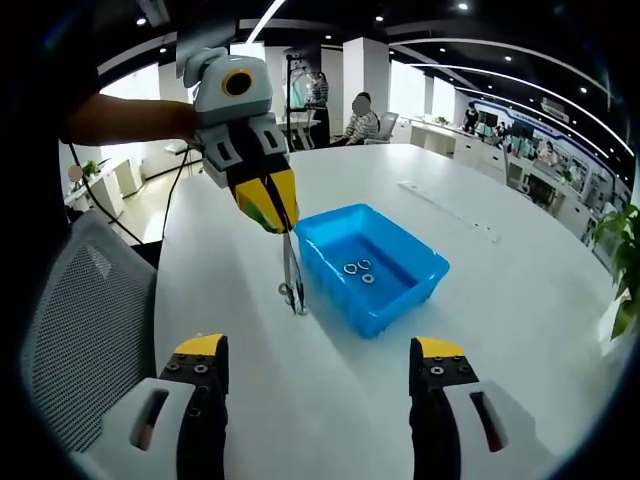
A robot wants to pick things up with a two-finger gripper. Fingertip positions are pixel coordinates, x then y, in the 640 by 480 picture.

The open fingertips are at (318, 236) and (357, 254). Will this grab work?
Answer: No

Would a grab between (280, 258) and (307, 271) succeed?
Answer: Yes

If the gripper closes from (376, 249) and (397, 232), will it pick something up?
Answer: Yes

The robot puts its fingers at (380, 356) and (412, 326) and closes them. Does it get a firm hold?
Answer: No

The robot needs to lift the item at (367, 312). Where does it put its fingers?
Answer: [[303, 281], [335, 264]]

